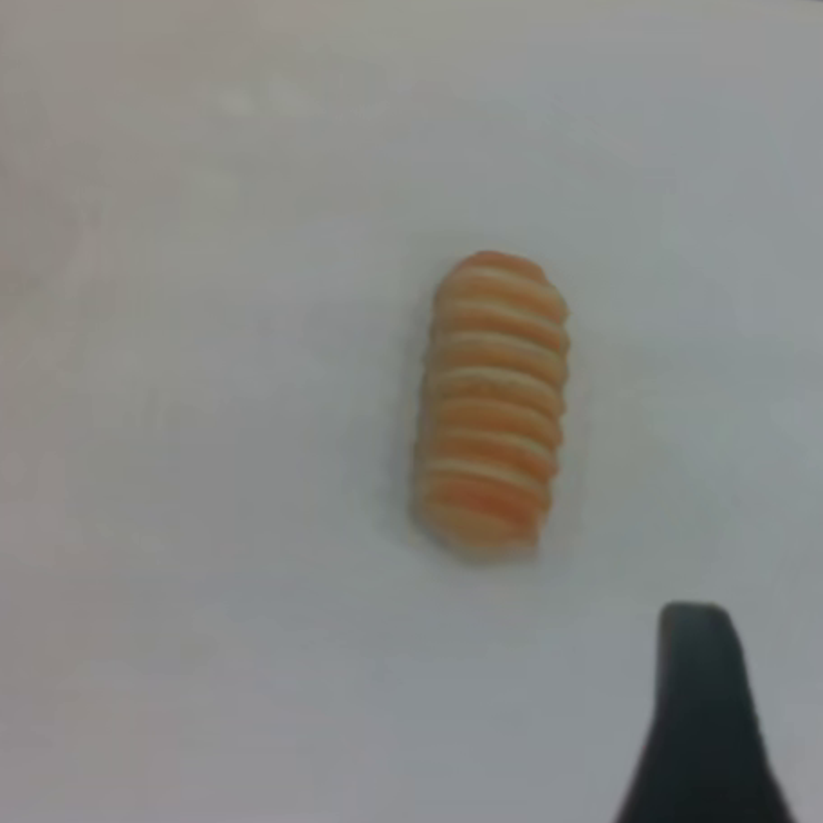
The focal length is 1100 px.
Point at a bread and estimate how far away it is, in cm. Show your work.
Location: (497, 358)
Edges: (422, 395), (562, 411)
Size in the image = sqrt((562 - 422)**2 + (411 - 395)**2) = 141 px
Real size ~ 6.0 cm
Depth = focal length * real size / size in the image = 1100 * 6.0 / 141 = 46.8 cm
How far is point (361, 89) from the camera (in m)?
0.590
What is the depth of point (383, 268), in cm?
53.3
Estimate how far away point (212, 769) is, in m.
0.406
